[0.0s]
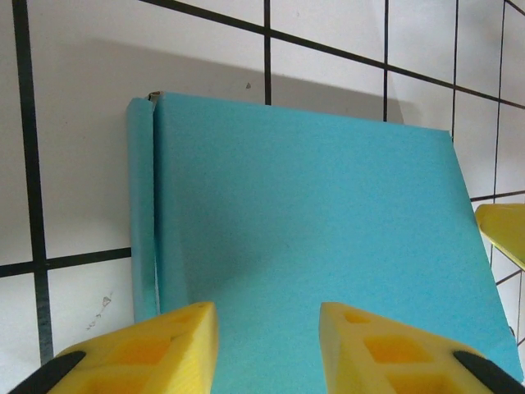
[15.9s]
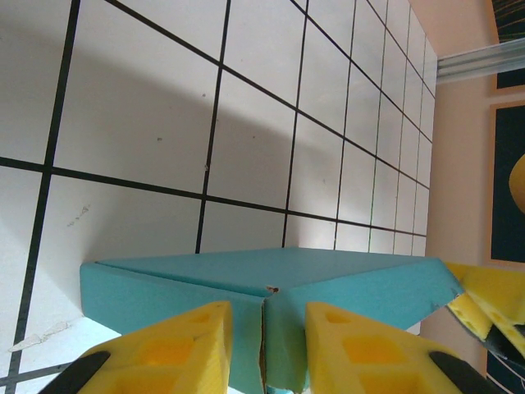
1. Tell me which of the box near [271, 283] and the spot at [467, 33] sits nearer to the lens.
the box near [271, 283]
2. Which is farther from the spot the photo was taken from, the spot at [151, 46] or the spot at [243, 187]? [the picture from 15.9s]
the spot at [243, 187]
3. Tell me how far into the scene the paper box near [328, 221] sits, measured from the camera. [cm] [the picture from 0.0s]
12.4 cm
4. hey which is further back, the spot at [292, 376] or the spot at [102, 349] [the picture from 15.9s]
the spot at [292, 376]
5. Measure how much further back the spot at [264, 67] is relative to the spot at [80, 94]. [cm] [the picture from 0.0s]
4.5 cm
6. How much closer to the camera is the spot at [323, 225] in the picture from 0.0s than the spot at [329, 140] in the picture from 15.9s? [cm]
24.3 cm
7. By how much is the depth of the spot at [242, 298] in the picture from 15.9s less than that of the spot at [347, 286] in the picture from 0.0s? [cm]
2.4 cm
